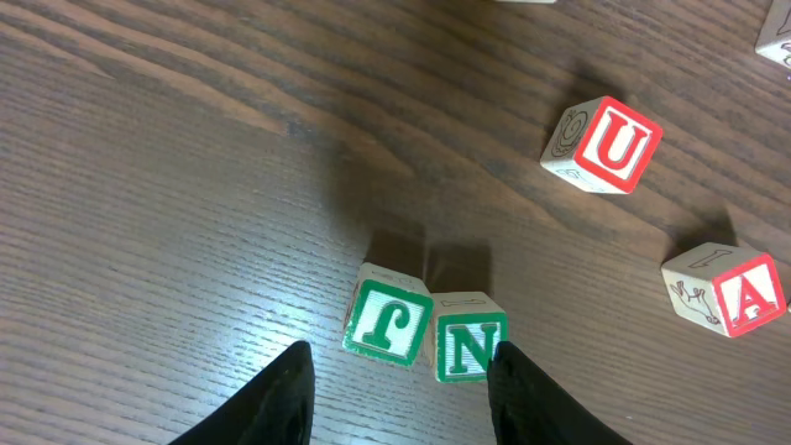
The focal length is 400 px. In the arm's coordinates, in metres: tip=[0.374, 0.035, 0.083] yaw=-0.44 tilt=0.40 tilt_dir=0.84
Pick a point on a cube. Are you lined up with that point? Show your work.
Cube: pixel (388, 314)
Spot straight below the gripper: (376, 298)
Gap right in the picture: about 0.005 m
Gap up in the picture: about -0.006 m
Picture right, in the arm's axes = (cos(yaw), sin(yaw)) = (cos(-0.44), sin(-0.44)) = (0.905, -0.426)
Picture up, in the arm's axes = (-sin(yaw), cos(yaw)) = (0.426, 0.905)
Move = gap right * picture right + gap up * picture up = 0.005 * (0.905, -0.426) + (-0.006) * (0.426, 0.905) = (0.002, -0.008) m
Goal = tip + move = (0.374, 0.035) + (0.002, -0.008) = (0.376, 0.027) m
Distance to move = sqrt(0.002^2 + (-0.008)^2) = 0.008 m
Lined up (within 0.02 m)? 0.008 < 0.02, so yes
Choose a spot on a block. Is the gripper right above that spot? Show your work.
Block: pixel (606, 140)
Spot straight below the gripper: (376, 298)
Gap right in the picture: about 0.092 m
Gap up in the picture: about 0.063 m
Picture right, in the arm's axes = (cos(yaw), sin(yaw)) = (cos(-0.44), sin(-0.44)) = (0.905, -0.426)
Picture up, in the arm's axes = (-sin(yaw), cos(yaw)) = (0.426, 0.905)
Move = gap right * picture right + gap up * picture up = 0.092 * (0.905, -0.426) + 0.063 * (0.426, 0.905) = (0.110, 0.018) m
Goal = tip + move = (0.374, 0.035) + (0.110, 0.018) = (0.484, 0.053) m
Distance to move = sqrt(0.110^2 + 0.018^2) = 0.111 m
Lined up (within 0.02 m)? 0.111 >= 0.02, so no
